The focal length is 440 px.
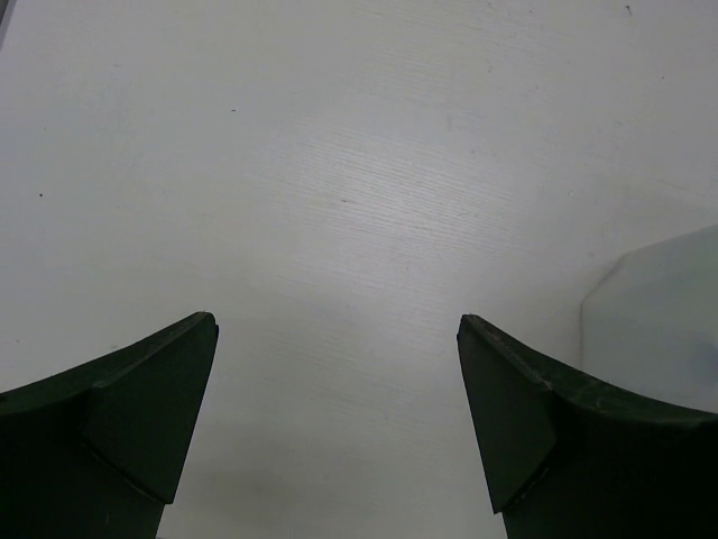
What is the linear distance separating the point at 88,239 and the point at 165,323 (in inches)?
3.65

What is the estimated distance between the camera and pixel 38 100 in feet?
1.171

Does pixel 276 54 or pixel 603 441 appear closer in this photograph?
pixel 603 441

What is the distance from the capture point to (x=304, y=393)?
352 millimetres

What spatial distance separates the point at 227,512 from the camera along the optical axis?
0.344 metres

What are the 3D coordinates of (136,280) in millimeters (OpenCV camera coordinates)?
(-172, 5, 352)

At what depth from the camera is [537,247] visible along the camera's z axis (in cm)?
36.7

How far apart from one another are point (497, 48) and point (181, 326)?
0.368m

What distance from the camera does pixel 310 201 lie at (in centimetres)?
36.1

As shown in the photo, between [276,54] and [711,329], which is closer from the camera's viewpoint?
[711,329]

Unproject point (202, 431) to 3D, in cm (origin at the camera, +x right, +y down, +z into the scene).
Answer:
(-11.7, 12.5, 34.7)

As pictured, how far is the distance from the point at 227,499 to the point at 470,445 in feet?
0.652

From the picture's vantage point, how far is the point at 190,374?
128mm

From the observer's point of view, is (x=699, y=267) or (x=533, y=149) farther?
(x=533, y=149)

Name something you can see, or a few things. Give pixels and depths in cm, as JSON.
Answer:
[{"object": "bin", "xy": [663, 303], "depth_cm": 26.7}]

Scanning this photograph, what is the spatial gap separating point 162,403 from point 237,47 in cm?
34.2

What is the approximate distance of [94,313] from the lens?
13.73 inches

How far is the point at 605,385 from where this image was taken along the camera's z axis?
8.5 cm
